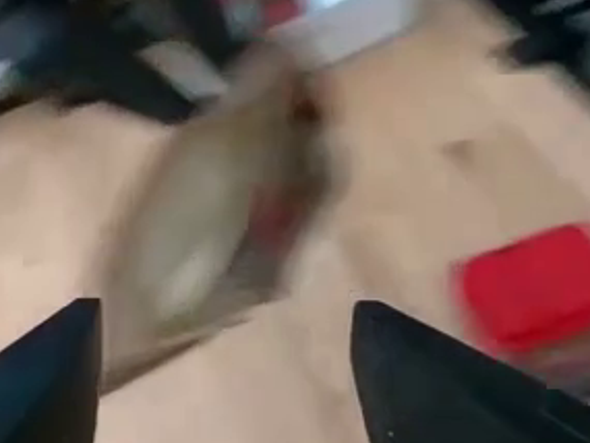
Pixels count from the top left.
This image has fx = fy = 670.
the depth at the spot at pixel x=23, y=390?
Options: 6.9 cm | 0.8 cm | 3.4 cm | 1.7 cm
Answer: 6.9 cm
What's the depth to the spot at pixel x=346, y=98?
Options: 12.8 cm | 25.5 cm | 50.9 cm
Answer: 50.9 cm
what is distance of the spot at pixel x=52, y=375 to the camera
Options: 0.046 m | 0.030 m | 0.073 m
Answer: 0.073 m
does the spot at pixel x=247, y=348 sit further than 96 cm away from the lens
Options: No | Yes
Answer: No
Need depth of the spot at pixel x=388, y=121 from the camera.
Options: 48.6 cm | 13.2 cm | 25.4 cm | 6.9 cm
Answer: 48.6 cm
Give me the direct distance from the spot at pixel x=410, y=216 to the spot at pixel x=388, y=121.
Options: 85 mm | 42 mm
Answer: 85 mm
